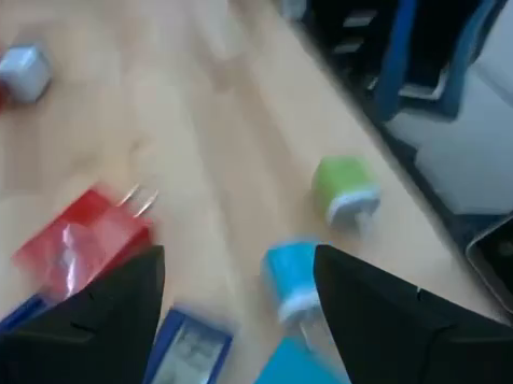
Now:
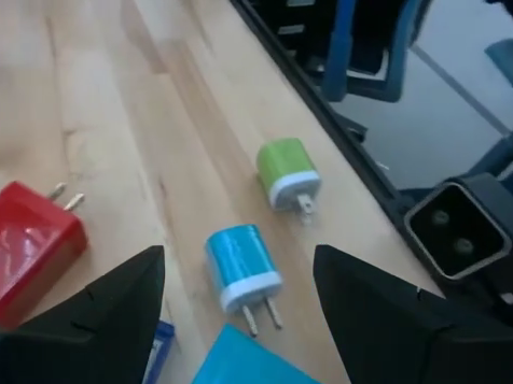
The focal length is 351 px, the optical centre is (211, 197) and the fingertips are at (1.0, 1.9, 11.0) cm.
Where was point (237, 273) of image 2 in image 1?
[294, 289]
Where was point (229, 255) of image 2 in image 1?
[285, 270]
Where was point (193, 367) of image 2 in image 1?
[250, 376]
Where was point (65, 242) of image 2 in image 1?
[133, 247]
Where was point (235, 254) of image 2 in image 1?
[292, 269]
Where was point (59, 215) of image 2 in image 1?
[128, 222]
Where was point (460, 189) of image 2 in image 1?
out of view
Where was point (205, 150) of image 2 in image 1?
[263, 165]
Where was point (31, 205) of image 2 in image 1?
[106, 211]
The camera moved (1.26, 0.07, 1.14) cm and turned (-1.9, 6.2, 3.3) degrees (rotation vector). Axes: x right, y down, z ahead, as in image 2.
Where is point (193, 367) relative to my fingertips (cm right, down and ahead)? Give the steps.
Same point in image 1: (250, 376)
Lens distortion: small
With the camera's turn undone = (250, 376) rotated by (1.9, -6.2, -3.3) degrees = (221, 359)
Parallax in x = 221 − 193 = 28 px
Pixels from centre = 221 − 211 = 10 px
Depth = (focal length × move right − pixels from centre × move ahead) / parallax = (351 × 1.26 − 10 × 1.14) / 28 = (442.26 − 11.4) / 28 = 430.86 / 28 = 15.4 cm
Right of the camera = (x − centre x) × depth / focal length = (193 − 211) × 15.4 / 351 = -0.8 cm
Down from the camera = (y − centre y) × depth / focal length = (367 − 197) × 15.4 / 351 = 7.5 cm
Offset = (right, down, depth) − fingertips = (-0.8, 7.5, 15.4) − (1.0, 1.9, 11.0) = (-1.8, 5.6, 4.4) cm
Would closing now pinch that exact spot? no
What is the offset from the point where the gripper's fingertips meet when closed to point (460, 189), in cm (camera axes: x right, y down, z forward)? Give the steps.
Same point in image 1: out of view, so can't triangulate
Depth by eye ≈ 17.6 cm
Right of the camera ≈ 12.7 cm
Down from the camera ≈ -0.4 cm
Offset = (right, down, depth) − fingertips = (12.7, -0.4, 17.6) − (1.0, 1.9, 11.0) = (11.7, -2.3, 6.6) cm
Would closing now pinch that exact spot? no
